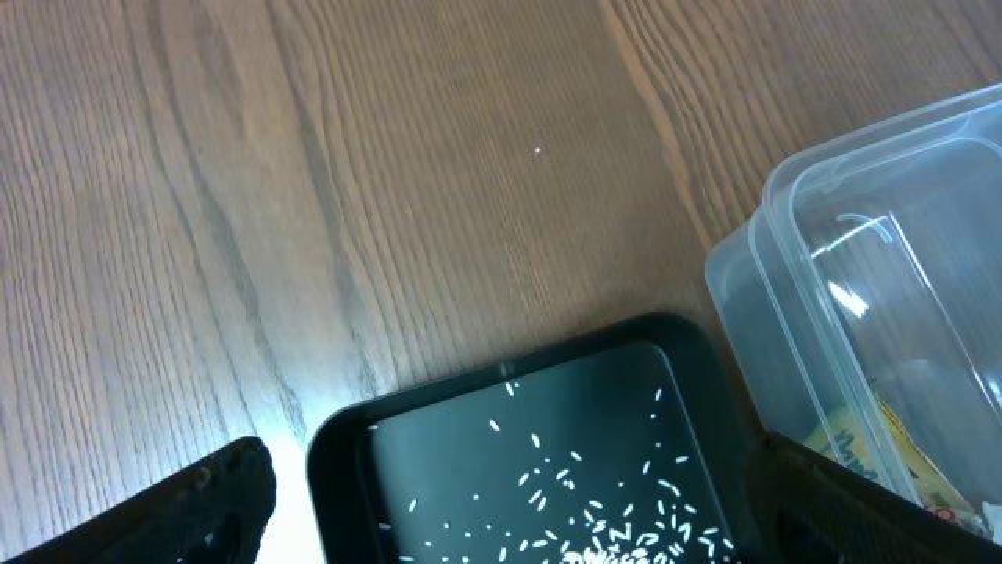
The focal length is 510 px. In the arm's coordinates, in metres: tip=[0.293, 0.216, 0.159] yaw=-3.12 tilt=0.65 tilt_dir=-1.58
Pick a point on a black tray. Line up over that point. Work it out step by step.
Black tray: at (412, 447)
Going straight down, the gripper lands at: (494, 414)
Error right in the picture: about -0.041 m
Error up in the picture: about -0.017 m
Picture right, in the arm's axes = (cos(yaw), sin(yaw)) = (cos(-3.12), sin(-3.12)) = (-1.000, -0.022)
Picture up, in the arm's axes = (-sin(yaw), cos(yaw)) = (0.022, -1.000)
Move = error right * picture right + error up * picture up = -0.041 * (-1.000, -0.022) + (-0.017) * (0.022, -1.000) = (0.041, 0.018) m
Goal = tip + move = (0.293, 0.216) + (0.041, 0.018) = (0.334, 0.234) m
Length of the move = sqrt(0.041^2 + 0.018^2) = 0.045 m
Lined up to begin with (within 0.02 m)? 0.045 >= 0.02, so no
